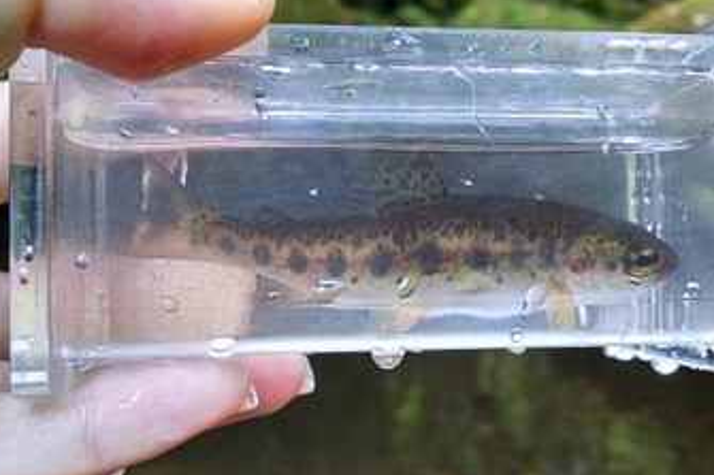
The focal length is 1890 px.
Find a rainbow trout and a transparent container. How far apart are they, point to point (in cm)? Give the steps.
Rainbow trout: at (420, 250), depth: about 28.6 cm
Transparent container: at (395, 203), depth: about 28.4 cm
Gap in the image plane: about 0.8 cm
Depth gap = 28.6 - 28.4 = 0.2 cm
Straight-line distance = sqrt(gap in the image plane^2 + depth gap^2) = sqrt(0.8^2 + 0.2^2) = 0.8 cm
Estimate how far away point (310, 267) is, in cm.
28.3
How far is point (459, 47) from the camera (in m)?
0.287
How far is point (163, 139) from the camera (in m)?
0.281
